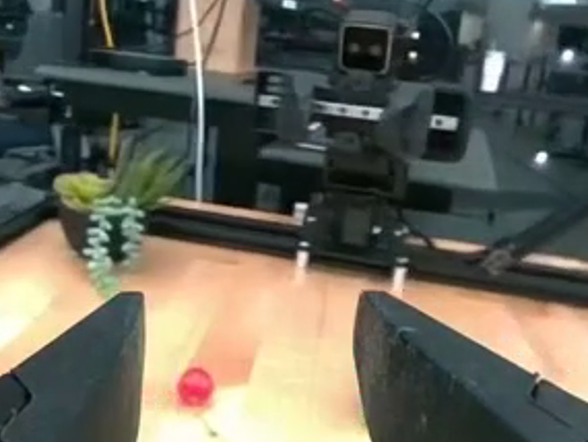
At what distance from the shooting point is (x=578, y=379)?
1.942 ft

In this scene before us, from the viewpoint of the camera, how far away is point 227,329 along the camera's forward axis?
0.577 m

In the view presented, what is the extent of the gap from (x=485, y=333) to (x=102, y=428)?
0.615m

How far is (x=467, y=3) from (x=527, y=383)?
3193mm

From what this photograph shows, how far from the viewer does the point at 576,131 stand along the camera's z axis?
317.5 cm

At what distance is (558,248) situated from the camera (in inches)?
32.75

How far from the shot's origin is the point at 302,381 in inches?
20.19

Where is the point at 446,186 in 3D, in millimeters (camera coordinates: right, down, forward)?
(220, -51, 1029)

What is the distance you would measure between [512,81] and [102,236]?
9.206 feet

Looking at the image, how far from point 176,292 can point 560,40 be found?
2.872 metres

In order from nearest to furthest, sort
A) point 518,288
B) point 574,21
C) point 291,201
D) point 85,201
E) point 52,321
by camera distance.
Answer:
point 52,321 < point 85,201 < point 518,288 < point 291,201 < point 574,21

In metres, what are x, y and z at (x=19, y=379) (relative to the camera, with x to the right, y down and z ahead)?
(-0.030, 0.017, 0.070)

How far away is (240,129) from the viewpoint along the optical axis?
3.553ft

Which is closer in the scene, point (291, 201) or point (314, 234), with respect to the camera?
point (314, 234)

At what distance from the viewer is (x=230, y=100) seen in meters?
1.078

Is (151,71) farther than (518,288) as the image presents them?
Yes

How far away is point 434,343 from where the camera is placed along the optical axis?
87 millimetres

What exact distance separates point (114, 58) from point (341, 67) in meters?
0.705

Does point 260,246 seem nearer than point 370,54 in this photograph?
No

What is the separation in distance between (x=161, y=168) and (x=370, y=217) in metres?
0.240

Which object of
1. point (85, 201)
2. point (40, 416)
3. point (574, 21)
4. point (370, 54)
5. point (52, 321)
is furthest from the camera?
point (574, 21)

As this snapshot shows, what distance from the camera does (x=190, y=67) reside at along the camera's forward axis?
4.060ft

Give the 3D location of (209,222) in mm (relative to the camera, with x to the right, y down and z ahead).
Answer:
(-106, 1, 819)
